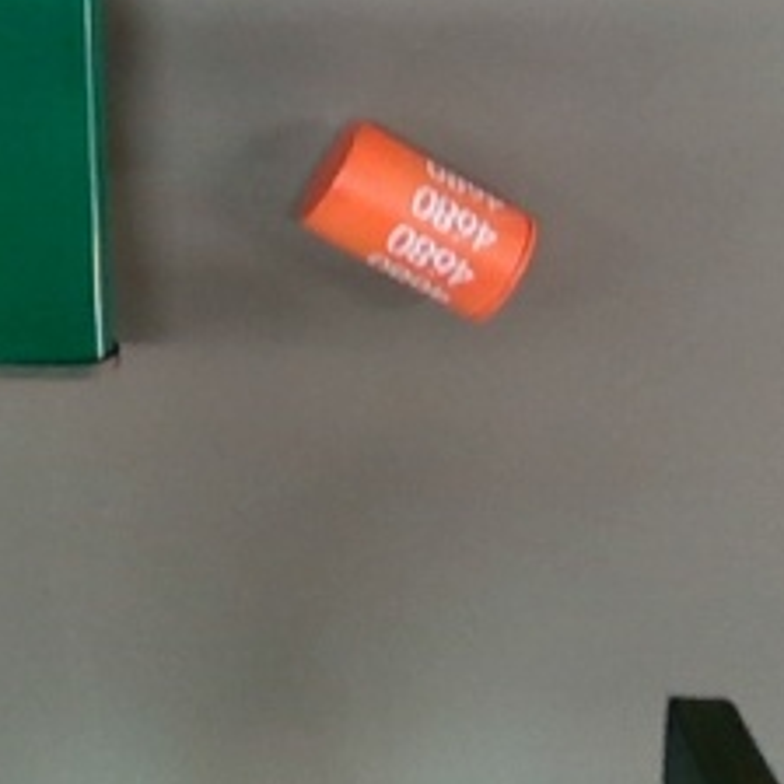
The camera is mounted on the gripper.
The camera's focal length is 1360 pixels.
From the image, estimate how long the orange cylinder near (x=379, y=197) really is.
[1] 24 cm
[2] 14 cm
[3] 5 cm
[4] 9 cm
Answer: 4
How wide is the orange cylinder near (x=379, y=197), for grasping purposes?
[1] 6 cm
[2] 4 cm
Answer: 2
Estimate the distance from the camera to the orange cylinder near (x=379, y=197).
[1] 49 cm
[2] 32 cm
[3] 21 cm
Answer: 1
